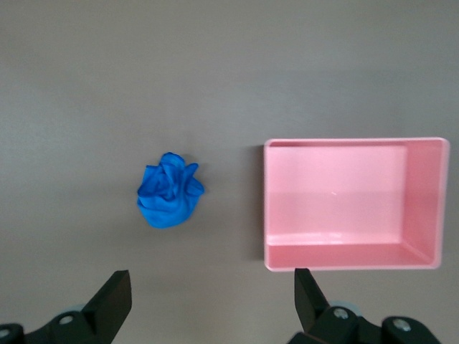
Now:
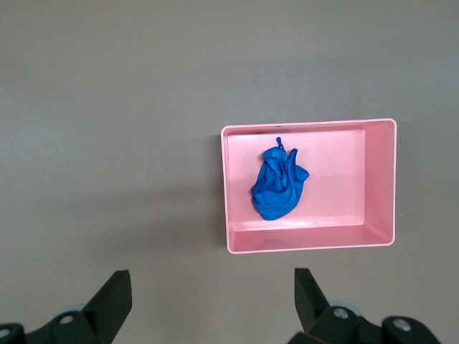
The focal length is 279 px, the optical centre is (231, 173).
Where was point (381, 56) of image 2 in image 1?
[428, 71]
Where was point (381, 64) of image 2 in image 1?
[428, 80]
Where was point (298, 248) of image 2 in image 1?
[337, 266]
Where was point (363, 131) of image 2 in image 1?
[406, 148]
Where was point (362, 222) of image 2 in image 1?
[399, 241]
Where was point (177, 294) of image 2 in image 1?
[205, 305]
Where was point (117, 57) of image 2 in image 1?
[157, 62]
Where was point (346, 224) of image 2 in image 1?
[382, 242]
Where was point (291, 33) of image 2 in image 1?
[337, 44]
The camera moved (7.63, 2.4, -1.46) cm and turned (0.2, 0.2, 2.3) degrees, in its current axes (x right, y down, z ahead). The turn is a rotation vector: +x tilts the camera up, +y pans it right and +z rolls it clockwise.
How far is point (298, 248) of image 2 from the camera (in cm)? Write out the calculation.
Same point in image 1: (337, 266)
Lens distortion: small
With the camera's turn undone = (337, 266) rotated by (-0.2, -0.2, -2.3) degrees = (340, 263)
Parallax in x = 340 - 298 = 42 px
Pixels from centre = 340 - 231 = 109 px
Depth = (focal length · move right - pixels from centre · move ahead) / parallax = (279 · 7.63 - 109 · (-1.46)) / 42 = (2128.77 - (-159.14)) / 42 = 2287.91 / 42 = 54.5 cm
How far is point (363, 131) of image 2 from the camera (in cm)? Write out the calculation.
Same point in image 1: (406, 148)
Lens distortion: small
With the camera's turn undone = (406, 148) rotated by (-0.2, -0.2, -2.3) degrees = (403, 142)
Parallax in x = 403 - 363 = 40 px
Pixels from centre = 403 - 231 = 172 px
Depth = (focal length · move right - pixels from centre · move ahead) / parallax = (279 · 7.63 - 172 · (-1.46)) / 40 = (2128.77 - (-251.12)) / 40 = 2379.89 / 40 = 59.5 cm
